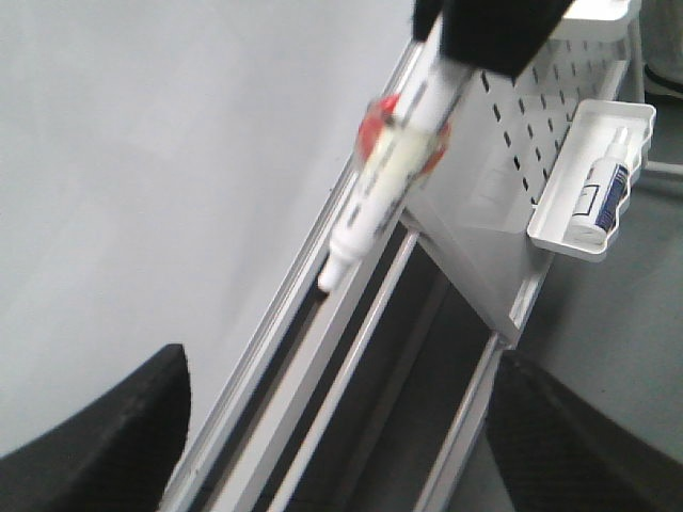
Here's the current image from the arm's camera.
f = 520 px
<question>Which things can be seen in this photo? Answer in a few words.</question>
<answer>Gripper, whitish pen-like object, small bottle, white tray, pale panels, metal rails</answer>
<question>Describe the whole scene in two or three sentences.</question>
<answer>A dark gripper holds a whitish pen-like object with a reddish round part behind it, blurred close to the camera. Below are a large pale surface and silvery rails running diagonally. At the right, a small bottle with a dark label lies in a white tray beside a panel with holes, above a grey floor.</answer>
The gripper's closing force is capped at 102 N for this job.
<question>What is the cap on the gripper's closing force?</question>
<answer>The closing force is capped at 102 N.</answer>
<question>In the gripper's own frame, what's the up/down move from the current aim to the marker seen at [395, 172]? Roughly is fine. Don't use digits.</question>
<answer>Up four centimetres.</answer>
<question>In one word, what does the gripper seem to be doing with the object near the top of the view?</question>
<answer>Holding</answer>
